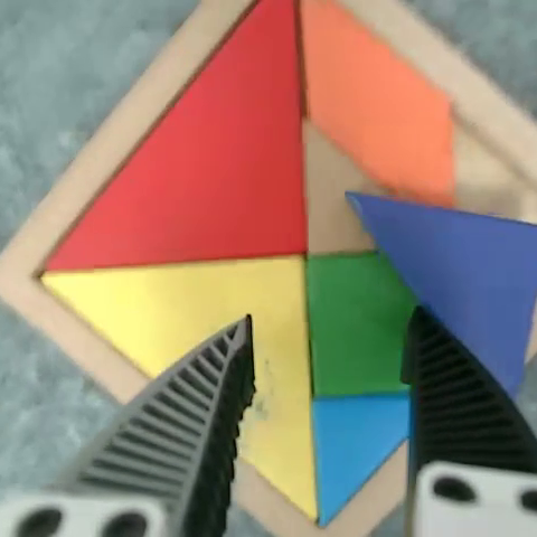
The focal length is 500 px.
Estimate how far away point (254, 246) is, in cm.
13.0
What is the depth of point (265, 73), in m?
0.13
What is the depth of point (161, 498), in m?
0.07
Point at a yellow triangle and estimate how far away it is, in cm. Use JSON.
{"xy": [153, 312], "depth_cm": 13.3}
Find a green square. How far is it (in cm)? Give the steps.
Location: (361, 304)
Opposite edges: (359, 254), (366, 393)
Apparent size = sqrt((366 - 359)**2 + (393 - 254)**2) = 139 px
True size ~ 3.6 cm
Depth = focal length * true size / apparent size = 500 * 3.6 / 139 = 12.9 cm
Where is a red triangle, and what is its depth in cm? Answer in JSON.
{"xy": [210, 189], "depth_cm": 12.9}
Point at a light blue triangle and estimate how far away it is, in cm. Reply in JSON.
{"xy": [359, 430], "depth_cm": 13.1}
